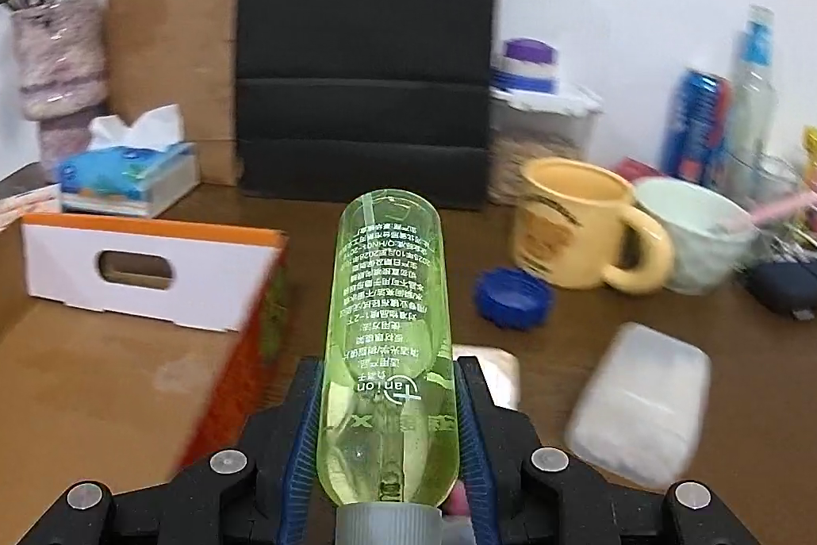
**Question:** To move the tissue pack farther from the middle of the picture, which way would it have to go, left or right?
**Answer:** left

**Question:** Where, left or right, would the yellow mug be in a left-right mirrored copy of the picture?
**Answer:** left

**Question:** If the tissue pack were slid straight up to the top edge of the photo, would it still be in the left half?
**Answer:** yes

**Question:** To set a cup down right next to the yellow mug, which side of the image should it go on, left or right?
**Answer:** right

